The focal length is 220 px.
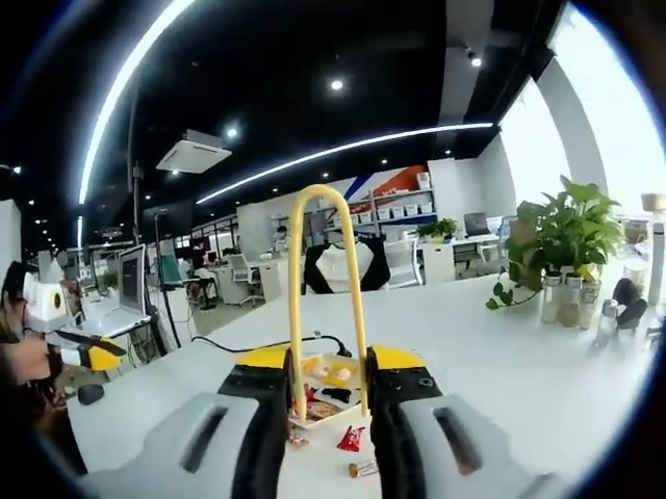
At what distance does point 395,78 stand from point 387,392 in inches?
120.15

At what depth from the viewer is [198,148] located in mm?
2352

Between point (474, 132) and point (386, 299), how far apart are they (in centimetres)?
435.0

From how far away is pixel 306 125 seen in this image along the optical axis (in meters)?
3.084

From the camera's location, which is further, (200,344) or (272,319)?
(272,319)

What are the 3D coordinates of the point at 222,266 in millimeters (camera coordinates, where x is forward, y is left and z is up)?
(3992, 2149, -374)

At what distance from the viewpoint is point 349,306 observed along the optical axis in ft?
2.819

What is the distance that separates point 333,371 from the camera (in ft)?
1.263

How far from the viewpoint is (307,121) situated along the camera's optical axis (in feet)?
9.707

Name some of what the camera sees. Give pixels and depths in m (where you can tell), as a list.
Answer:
- tray (331, 384): 0.346 m
- red candy (350, 438)

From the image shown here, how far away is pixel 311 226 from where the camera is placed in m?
4.148

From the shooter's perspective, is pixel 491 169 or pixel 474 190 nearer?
pixel 491 169

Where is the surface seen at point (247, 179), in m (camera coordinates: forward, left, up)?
(4.295, 1.771, 1.470)

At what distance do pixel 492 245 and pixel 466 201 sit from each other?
8.267 ft

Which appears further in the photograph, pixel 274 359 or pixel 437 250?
pixel 437 250

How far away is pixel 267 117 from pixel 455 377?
3378 millimetres

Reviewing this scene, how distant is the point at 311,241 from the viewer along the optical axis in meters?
4.094

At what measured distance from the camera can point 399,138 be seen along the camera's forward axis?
12.665ft
